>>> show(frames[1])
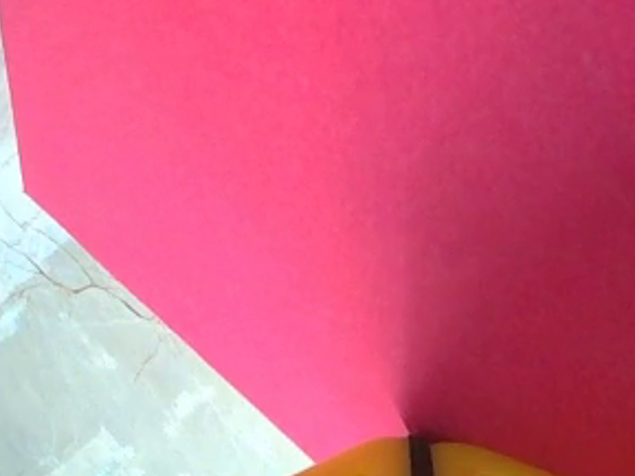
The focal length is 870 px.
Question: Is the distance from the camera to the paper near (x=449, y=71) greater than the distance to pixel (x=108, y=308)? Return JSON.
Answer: {"estimate": false}

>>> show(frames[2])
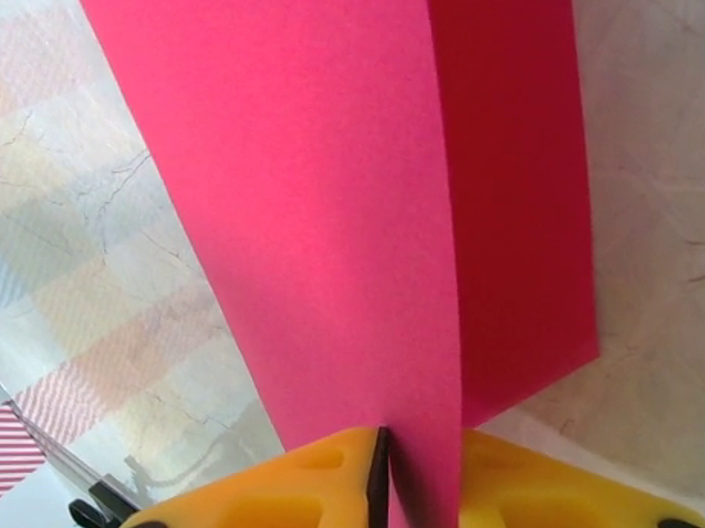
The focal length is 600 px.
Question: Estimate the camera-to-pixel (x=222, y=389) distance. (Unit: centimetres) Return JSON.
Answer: {"estimate_cm": 19.4}

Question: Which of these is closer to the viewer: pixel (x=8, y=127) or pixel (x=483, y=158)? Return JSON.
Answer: {"estimate": "pixel (x=483, y=158)"}

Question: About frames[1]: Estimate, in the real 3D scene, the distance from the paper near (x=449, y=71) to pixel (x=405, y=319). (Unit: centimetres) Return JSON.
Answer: {"estimate_cm": 2.8}

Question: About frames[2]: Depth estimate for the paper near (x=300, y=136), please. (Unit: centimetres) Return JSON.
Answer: {"estimate_cm": 8.3}

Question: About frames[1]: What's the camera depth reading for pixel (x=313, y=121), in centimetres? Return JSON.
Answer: {"estimate_cm": 7.7}

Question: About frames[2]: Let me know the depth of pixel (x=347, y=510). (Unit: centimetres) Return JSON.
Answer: {"estimate_cm": 6.6}

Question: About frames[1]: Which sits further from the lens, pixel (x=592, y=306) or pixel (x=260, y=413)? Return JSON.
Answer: {"estimate": "pixel (x=260, y=413)"}

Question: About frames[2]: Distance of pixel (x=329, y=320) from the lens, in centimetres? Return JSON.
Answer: {"estimate_cm": 10.2}

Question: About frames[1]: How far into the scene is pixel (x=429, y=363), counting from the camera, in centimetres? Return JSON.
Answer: {"estimate_cm": 8.2}

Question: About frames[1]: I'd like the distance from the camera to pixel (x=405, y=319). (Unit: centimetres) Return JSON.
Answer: {"estimate_cm": 8.2}

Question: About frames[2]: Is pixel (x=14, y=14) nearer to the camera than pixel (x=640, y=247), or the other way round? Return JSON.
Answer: {"estimate": "pixel (x=640, y=247)"}

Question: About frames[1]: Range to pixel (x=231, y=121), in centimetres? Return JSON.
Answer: {"estimate_cm": 8.6}

